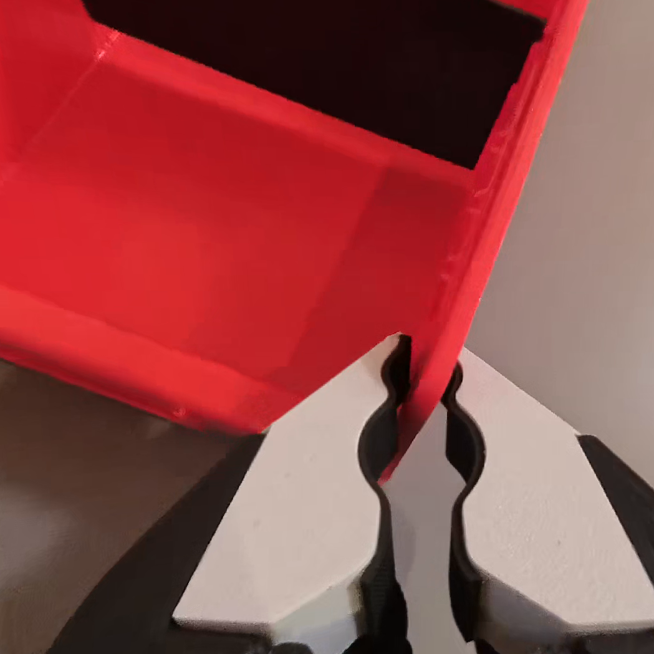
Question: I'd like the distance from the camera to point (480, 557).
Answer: It's about 0.066 metres away.

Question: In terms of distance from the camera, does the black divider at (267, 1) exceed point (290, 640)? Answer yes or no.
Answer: yes

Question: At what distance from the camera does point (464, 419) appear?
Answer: Depth: 0.096 metres.

